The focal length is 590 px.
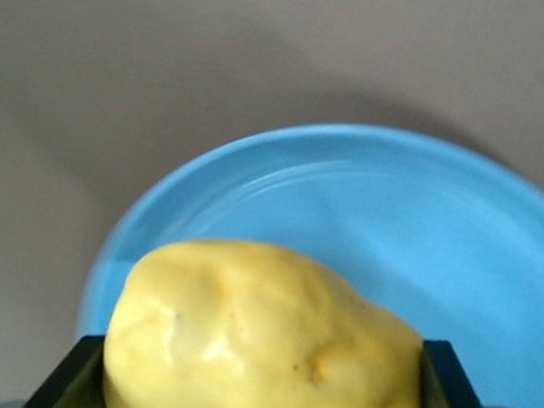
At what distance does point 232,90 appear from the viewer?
0.213m

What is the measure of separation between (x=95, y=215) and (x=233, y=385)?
136mm

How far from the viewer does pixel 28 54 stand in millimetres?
236

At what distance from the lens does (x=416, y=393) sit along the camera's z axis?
14.7 cm

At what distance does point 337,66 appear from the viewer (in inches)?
7.79

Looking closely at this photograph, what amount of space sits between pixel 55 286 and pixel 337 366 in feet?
0.549

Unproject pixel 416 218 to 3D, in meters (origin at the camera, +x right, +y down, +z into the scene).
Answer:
(0.048, 0.005, 0.195)

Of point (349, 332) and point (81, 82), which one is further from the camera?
point (81, 82)

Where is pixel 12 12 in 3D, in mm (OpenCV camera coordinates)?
(-102, -76, 233)

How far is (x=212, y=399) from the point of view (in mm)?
133

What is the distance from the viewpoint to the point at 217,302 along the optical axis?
0.137 metres

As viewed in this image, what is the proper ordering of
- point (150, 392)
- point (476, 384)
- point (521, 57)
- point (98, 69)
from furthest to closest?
1. point (98, 69)
2. point (476, 384)
3. point (521, 57)
4. point (150, 392)

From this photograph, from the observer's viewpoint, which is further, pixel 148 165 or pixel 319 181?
pixel 148 165

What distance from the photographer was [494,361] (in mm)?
202

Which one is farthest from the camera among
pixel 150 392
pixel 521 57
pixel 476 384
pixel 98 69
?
pixel 98 69

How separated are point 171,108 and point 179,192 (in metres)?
0.035

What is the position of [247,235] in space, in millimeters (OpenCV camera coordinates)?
(-8, 11, 214)

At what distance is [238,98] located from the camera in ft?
0.698

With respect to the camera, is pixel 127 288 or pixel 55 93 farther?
pixel 55 93

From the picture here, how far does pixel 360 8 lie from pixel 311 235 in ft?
0.261

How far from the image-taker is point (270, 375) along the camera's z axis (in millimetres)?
131

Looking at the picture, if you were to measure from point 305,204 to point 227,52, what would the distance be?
0.061 meters

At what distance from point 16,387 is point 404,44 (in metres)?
0.233
